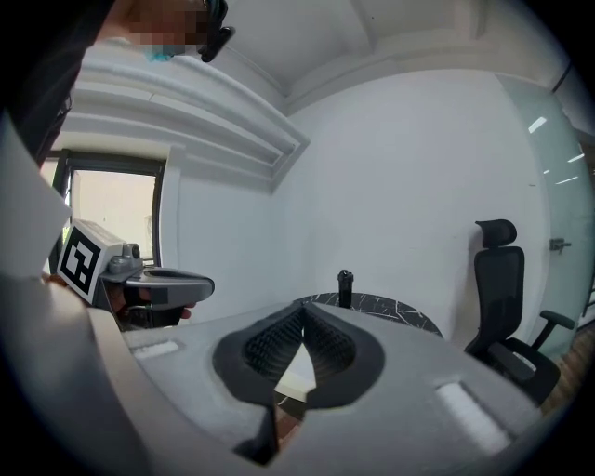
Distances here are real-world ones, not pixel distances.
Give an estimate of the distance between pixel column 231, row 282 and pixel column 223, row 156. Around 114.5 cm.
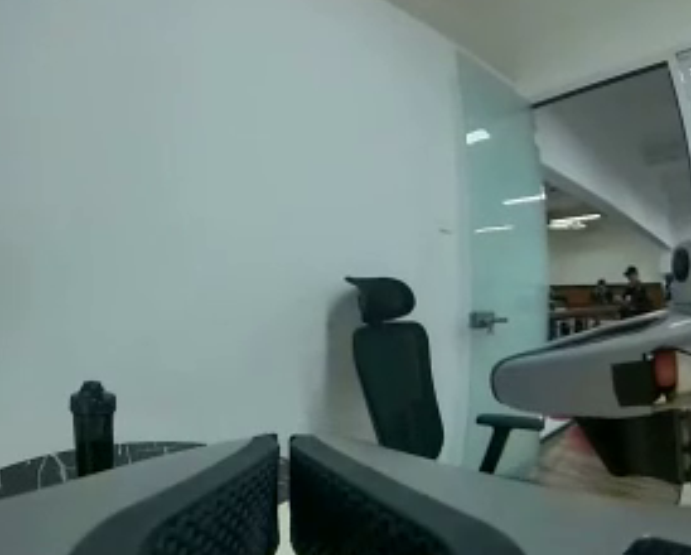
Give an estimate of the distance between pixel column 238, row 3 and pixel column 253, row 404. Around 148.1 cm.
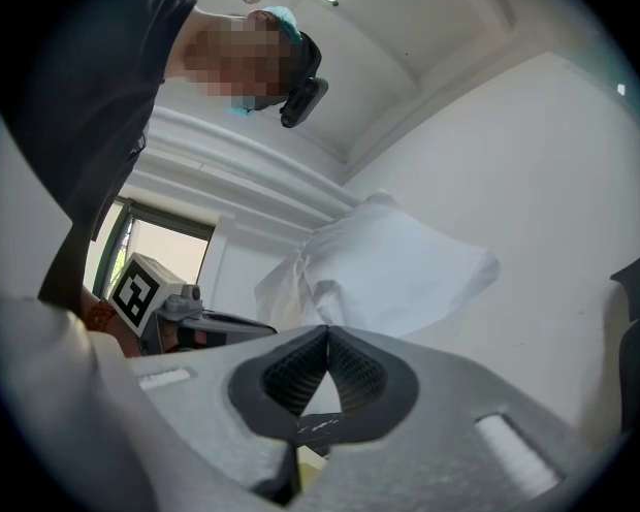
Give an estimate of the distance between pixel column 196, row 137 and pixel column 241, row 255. Around 88.4 cm.
